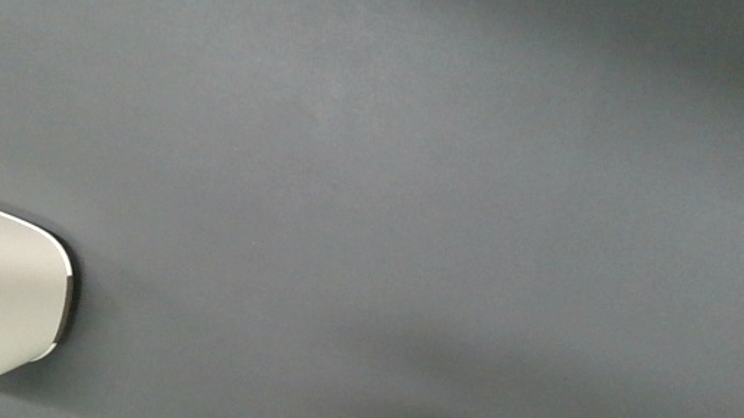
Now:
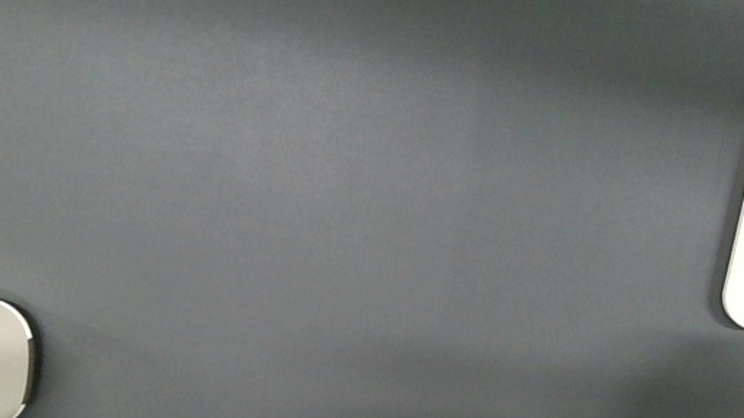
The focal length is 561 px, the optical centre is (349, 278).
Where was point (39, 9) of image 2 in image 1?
out of view
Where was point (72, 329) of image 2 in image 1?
[115, 272]
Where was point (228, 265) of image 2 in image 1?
[290, 229]
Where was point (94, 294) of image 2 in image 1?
[142, 238]
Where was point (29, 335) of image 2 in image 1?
[69, 272]
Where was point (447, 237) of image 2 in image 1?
[537, 233]
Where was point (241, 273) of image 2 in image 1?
[303, 239]
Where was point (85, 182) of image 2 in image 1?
[150, 115]
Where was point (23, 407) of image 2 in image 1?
[54, 346]
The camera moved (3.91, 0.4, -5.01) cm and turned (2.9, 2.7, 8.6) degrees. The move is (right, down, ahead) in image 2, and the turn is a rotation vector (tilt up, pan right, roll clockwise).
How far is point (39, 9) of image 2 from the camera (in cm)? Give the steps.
Match in image 1: out of view, so can't triangulate
Depth by eye ≈ 53.1 cm
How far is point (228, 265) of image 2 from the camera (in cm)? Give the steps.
Match in image 1: (290, 229)
Lens distortion: small
With the camera's turn undone = (290, 229) rotated by (-2.9, -2.7, -8.6) degrees = (259, 269)
Parallax in x = 259 - 228 = 31 px
Pixels from centre = 259 - 349 = -90 px
Depth = (focal length × move right - pixels from centre × move ahead) / parallax = (561 × 3.91 - (-90) × (-5.01)) / 31 = (2193.51 - 450.9) / 31 = 1742.61 / 31 = 56.2 cm
